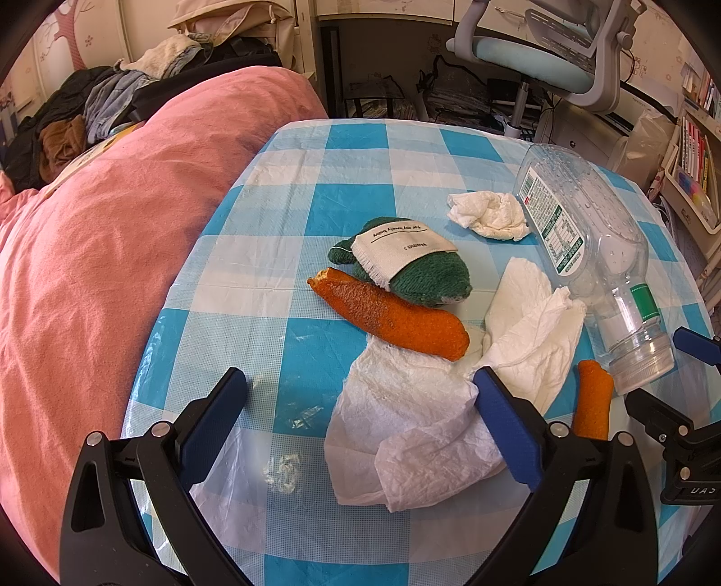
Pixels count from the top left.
farther target (the spot at (328,165), the spot at (475,264)): The spot at (328,165).
camera range to the spot at (528,414): 7.1 cm.
estimated depth of the spot at (328,472): 9.1 cm.
the spot at (399,522) range from camera: 7.8 cm.
